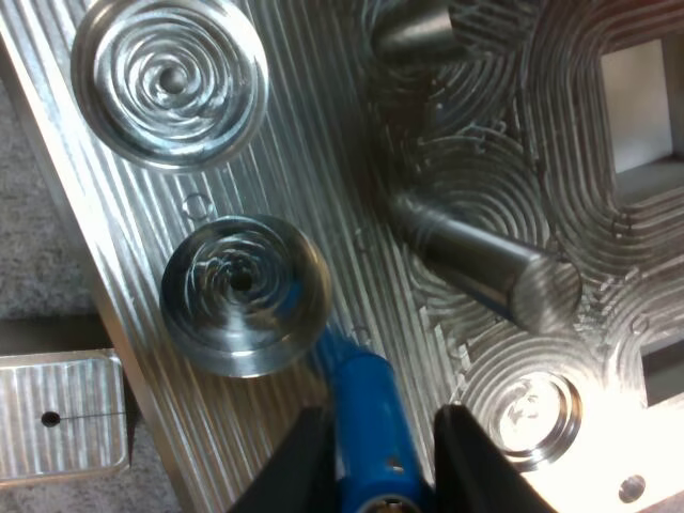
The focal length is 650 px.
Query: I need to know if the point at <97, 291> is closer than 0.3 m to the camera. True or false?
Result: true
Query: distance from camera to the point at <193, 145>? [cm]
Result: 14.7
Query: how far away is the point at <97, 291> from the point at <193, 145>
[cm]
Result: 4.0
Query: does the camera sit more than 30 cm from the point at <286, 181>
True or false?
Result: false
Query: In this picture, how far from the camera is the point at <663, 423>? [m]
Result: 0.204
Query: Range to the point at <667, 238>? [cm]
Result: 18.8
